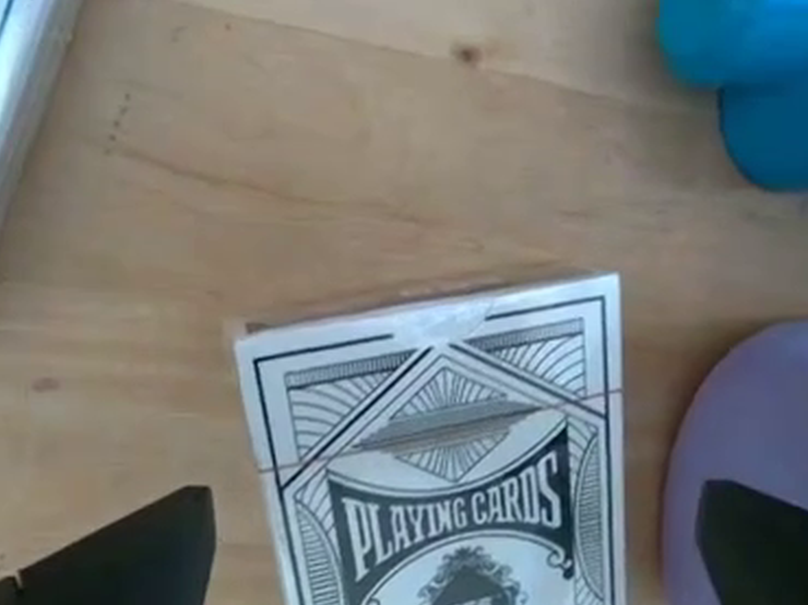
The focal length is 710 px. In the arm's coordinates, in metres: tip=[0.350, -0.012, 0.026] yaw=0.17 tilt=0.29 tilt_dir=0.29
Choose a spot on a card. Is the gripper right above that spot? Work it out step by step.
Card: pixel (435, 407)
Spot straight below the gripper: (419, 467)
Error right in the picture ≈ 0.003 m
Error up in the picture ≈ 0.011 m
Picture right, in the arm's axes = (cos(yaw), sin(yaw)) = (cos(0.17), sin(0.17)) = (0.986, 0.169)
Picture up, in the arm's axes = (-sin(yaw), cos(yaw)) = (-0.169, 0.986)
Move = error right × picture right + error up × picture up = 0.003 × (0.986, 0.169) + 0.011 × (-0.169, 0.986) = (0.001, 0.011) m
Goal = tip + move = (0.350, -0.012) + (0.001, 0.011) = (0.351, -0.001) m
Distance to move = √(0.001² + 0.011²) = 0.011 m
Lined up (within 0.02 m)? 0.011 < 0.02, so yes
